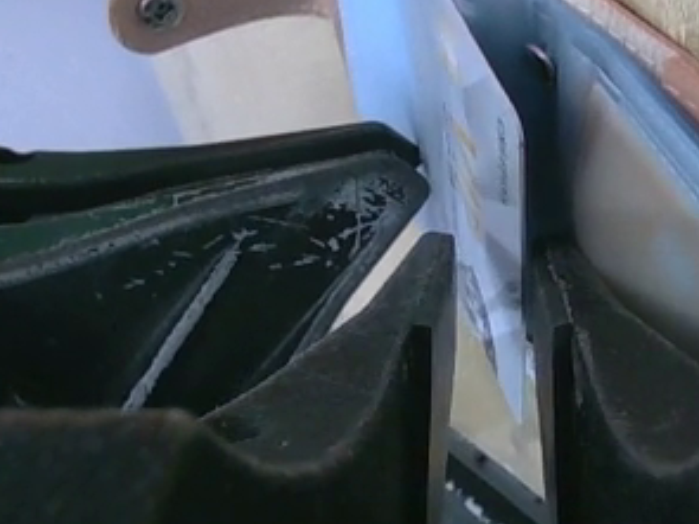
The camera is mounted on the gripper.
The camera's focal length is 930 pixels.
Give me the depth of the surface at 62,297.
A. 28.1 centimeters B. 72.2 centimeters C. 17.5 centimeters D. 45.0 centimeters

C

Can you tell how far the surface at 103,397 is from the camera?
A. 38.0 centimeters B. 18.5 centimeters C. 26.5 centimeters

B

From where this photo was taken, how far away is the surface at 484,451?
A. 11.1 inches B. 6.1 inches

A

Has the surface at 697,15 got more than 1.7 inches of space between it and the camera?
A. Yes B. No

A

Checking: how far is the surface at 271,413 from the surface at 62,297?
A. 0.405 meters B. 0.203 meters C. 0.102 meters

C

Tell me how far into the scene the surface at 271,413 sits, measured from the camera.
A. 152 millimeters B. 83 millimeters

B

